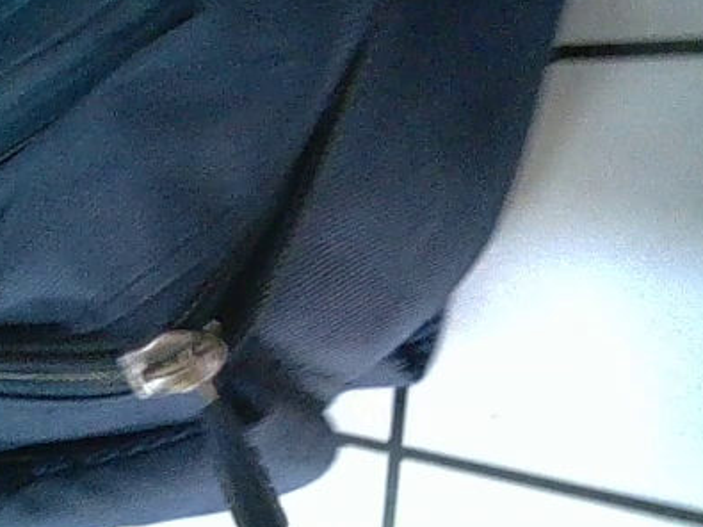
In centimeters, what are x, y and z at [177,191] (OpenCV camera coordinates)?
(-3.1, -1.3, 12.3)

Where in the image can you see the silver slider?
[173, 364]

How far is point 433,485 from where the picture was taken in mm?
181

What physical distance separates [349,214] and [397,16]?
37 millimetres

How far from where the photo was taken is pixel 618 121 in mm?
162

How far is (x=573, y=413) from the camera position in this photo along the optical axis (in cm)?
16.7

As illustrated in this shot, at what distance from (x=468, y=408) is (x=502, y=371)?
0.042 ft

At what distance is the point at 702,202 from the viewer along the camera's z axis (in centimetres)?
15.6

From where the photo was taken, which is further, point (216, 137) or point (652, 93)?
point (652, 93)

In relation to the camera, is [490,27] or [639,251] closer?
[490,27]

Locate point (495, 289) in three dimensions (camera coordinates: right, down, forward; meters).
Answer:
(0.034, 0.007, 0.174)

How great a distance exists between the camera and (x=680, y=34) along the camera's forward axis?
0.16 m

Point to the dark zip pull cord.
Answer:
(262, 520)

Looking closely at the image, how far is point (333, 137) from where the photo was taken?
11.7 cm

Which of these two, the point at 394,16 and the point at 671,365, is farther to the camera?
the point at 671,365

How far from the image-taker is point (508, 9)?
13.8 cm

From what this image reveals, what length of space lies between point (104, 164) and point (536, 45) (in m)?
0.09

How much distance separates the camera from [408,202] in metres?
0.12

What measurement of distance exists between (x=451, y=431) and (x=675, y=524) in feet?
0.18
